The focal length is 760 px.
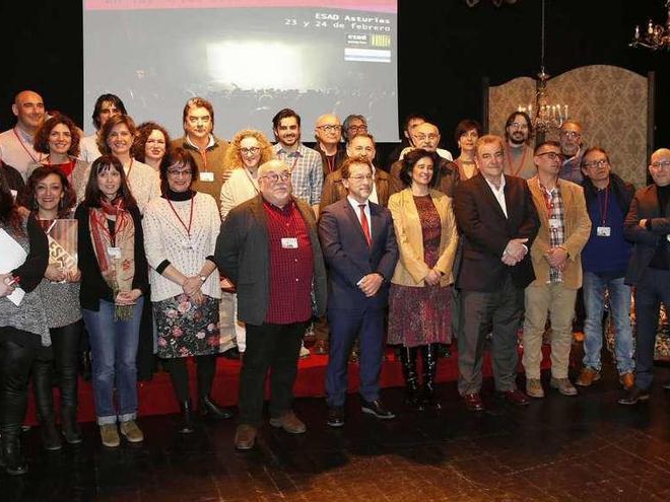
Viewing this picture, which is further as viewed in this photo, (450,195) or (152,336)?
(450,195)

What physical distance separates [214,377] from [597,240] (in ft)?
8.70

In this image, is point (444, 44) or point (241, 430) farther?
point (444, 44)

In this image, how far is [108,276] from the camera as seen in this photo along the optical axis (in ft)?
12.8

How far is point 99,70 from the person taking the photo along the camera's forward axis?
6.97m

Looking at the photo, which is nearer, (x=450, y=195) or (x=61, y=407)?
(x=61, y=407)

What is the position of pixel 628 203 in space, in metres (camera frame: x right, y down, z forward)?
(1.96, -0.32, 5.18)

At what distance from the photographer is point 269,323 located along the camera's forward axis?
407 cm

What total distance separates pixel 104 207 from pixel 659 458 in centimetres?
312

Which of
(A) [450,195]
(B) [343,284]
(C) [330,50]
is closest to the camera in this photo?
(B) [343,284]

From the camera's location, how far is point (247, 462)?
12.7ft

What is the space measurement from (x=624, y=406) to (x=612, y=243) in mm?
1044

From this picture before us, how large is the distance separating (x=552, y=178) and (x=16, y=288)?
3302mm

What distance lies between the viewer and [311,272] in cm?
417

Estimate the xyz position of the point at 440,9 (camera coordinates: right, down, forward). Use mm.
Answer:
(1170, -2696, 8571)

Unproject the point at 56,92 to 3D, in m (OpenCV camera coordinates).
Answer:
(-2.60, -1.48, 7.03)

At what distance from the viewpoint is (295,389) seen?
16.4 ft

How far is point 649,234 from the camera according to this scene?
4.76 metres

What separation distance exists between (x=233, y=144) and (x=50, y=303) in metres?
1.69

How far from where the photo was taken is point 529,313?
16.4 feet

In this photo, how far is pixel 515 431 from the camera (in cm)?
436

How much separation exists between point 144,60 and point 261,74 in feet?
3.66

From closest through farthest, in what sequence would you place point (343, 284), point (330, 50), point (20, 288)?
1. point (20, 288)
2. point (343, 284)
3. point (330, 50)
